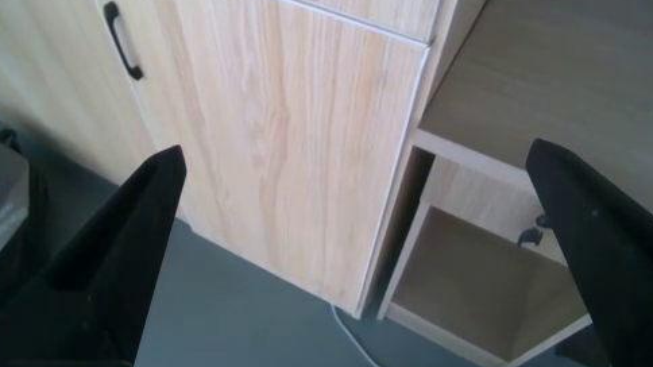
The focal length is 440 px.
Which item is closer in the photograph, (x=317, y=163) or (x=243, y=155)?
(x=317, y=163)

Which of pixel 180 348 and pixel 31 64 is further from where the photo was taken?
pixel 180 348

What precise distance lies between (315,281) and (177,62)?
54.2 centimetres

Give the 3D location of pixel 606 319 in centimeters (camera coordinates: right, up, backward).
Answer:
(6.1, -3.0, -9.8)

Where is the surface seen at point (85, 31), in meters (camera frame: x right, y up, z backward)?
(-0.353, 0.223, -0.644)

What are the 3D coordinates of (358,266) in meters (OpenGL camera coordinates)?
(0.061, -0.150, -0.796)

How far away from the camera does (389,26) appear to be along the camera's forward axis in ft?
1.332

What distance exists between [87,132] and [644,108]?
3.206 ft

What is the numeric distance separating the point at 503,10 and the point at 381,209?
0.325m

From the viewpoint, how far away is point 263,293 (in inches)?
42.81

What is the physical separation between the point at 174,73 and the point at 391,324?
0.764 metres

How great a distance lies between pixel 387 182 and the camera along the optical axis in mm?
577

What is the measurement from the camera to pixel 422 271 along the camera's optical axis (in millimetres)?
1015

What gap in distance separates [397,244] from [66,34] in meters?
0.660

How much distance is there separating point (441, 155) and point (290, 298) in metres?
0.692

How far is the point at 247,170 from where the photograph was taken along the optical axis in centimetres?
71.6

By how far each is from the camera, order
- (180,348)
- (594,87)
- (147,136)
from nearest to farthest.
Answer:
(594,87), (147,136), (180,348)

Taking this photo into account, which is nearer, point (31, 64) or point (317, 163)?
point (317, 163)

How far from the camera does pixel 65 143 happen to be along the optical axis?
3.478 ft

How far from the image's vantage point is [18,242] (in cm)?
94.6

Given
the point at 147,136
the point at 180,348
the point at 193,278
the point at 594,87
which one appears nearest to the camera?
the point at 594,87

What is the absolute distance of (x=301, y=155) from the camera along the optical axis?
619 millimetres

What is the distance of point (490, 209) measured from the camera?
1.814ft
